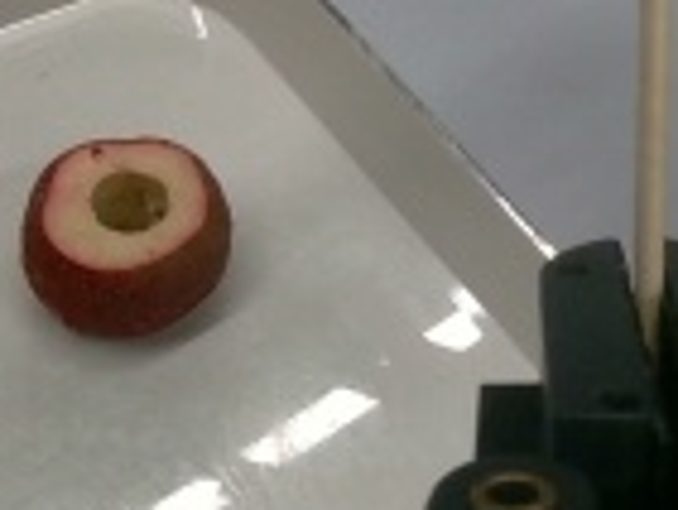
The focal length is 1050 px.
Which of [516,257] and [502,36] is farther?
[502,36]

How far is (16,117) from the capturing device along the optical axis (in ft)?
0.63

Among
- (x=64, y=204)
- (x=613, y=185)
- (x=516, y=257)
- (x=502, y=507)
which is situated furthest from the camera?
(x=613, y=185)

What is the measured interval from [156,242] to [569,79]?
0.365 feet

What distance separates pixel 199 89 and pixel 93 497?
0.08 meters

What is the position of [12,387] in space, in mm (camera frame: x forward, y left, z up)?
(167, 48, -20)

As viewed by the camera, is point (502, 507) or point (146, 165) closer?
point (502, 507)

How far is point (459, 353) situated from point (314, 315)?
26 mm

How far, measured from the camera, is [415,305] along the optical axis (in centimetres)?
18.9

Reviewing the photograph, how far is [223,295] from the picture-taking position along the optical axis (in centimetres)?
18.2

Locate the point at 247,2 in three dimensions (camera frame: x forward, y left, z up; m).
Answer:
(0.209, 0.017, 0.049)

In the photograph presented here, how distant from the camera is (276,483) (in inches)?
6.55

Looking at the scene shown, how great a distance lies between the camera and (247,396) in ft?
0.57

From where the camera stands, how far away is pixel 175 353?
0.17m

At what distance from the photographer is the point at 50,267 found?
0.525ft

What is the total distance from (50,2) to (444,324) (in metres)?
0.09

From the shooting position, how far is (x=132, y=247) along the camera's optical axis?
6.32 inches

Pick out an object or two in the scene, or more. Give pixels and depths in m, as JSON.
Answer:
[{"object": "tray", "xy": [300, 21], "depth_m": 0.203}]
